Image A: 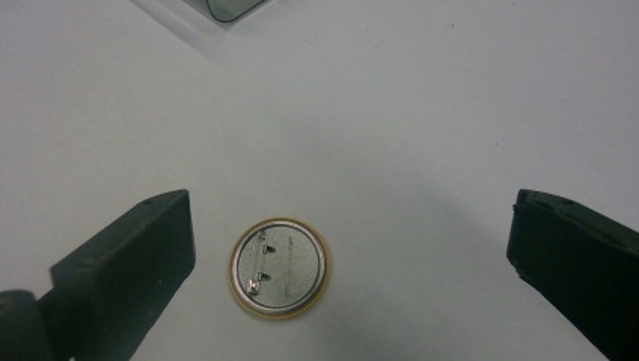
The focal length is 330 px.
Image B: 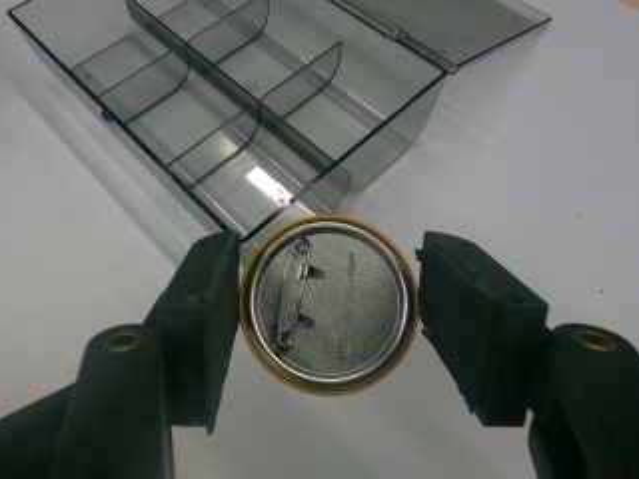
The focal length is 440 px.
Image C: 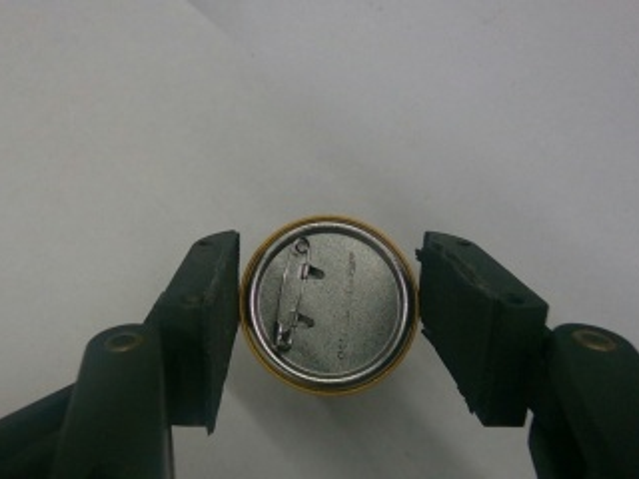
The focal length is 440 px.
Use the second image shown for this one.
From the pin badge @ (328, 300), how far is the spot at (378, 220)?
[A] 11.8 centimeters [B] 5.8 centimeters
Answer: A
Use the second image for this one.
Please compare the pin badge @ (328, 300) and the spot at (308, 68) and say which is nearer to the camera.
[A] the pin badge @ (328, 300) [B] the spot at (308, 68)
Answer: A
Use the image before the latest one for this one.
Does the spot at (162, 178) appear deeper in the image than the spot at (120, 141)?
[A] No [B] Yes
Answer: A
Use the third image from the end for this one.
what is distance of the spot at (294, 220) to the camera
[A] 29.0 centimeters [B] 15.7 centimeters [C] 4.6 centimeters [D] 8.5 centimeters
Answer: B
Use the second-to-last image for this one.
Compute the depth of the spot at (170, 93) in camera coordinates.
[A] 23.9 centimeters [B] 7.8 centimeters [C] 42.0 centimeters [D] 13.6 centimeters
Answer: A
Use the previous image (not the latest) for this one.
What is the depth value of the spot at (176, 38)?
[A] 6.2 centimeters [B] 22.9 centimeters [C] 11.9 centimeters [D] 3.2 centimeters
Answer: B
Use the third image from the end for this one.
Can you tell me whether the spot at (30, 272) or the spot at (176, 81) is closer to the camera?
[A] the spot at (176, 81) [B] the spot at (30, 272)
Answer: B
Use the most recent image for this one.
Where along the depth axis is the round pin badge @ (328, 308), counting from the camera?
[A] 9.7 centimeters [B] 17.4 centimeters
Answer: A
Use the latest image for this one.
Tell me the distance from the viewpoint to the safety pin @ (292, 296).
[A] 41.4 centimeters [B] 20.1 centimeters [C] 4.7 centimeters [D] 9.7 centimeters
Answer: D
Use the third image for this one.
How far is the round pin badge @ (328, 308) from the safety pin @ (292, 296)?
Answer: 0.8 centimeters.
